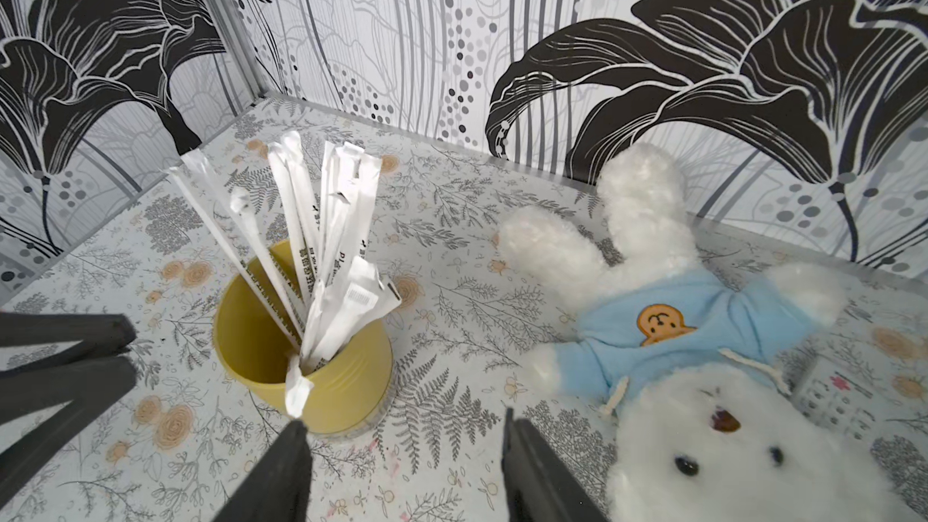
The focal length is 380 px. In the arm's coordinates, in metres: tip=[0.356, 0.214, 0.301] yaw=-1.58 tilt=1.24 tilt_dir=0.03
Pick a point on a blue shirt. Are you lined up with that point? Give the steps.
Blue shirt: pixel (693, 343)
Spot straight below the gripper: below the picture
Offset right in the picture ~ 0.184 m
Offset up in the picture ~ 0.106 m
Picture right, in the arm's axes = (cos(yaw), sin(yaw)) = (cos(-1.58), sin(-1.58)) = (-0.009, -1.000)
Picture up, in the arm's axes = (-sin(yaw), cos(yaw)) = (1.000, -0.009)
Move = offset right * picture right + offset up * picture up = 0.184 * (-0.009, -1.000) + 0.106 * (1.000, -0.009) = (0.104, -0.185) m
New position = tip + move = (0.356, 0.214) + (0.104, -0.185) = (0.460, 0.029) m
Distance to move = sqrt(0.104**2 + (-0.185)**2) = 0.212 m
Lined up (within 0.02 m)? 0.212 >= 0.02, so no
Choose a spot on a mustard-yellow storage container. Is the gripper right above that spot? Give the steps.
Mustard-yellow storage container: pixel (339, 376)
Spot straight below the gripper: below the picture
Offset right in the picture ~ -0.066 m
Offset up in the picture ~ 0.080 m
Picture right, in the arm's axes = (cos(yaw), sin(yaw)) = (cos(-1.58), sin(-1.58)) = (-0.009, -1.000)
Picture up, in the arm's axes = (-sin(yaw), cos(yaw)) = (1.000, -0.009)
Move = offset right * picture right + offset up * picture up = -0.066 * (-0.009, -1.000) + 0.080 * (1.000, -0.009) = (0.081, 0.065) m
New position = tip + move = (0.356, 0.214) + (0.081, 0.065) = (0.437, 0.279) m
Distance to move = sqrt(0.081**2 + 0.065**2) = 0.104 m
Lined up (within 0.02 m)? 0.104 >= 0.02, so no
